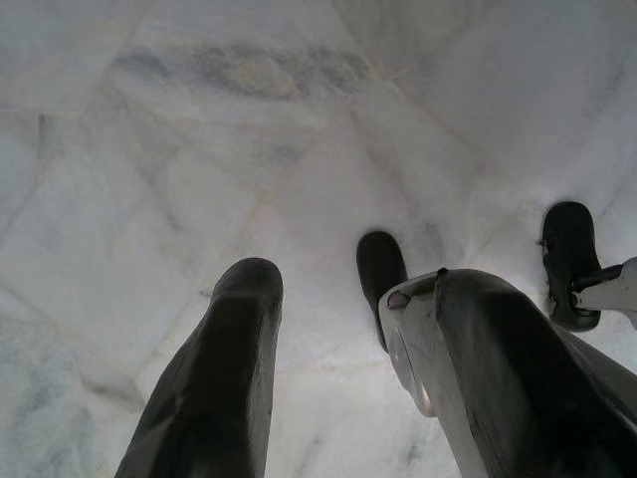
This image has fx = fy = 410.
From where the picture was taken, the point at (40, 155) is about 65.8 cm away.
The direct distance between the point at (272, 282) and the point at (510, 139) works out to 62.1 cm.
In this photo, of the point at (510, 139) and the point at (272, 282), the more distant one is the point at (510, 139).
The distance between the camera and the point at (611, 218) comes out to 61.7 cm.
